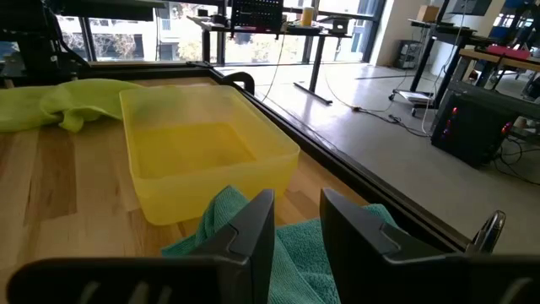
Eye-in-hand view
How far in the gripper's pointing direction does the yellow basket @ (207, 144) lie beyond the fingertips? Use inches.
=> 13 in
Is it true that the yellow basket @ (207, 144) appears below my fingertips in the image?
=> no
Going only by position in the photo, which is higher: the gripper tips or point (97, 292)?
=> the gripper tips
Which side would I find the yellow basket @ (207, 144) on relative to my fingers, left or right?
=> left
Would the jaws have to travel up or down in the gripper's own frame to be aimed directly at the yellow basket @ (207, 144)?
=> down
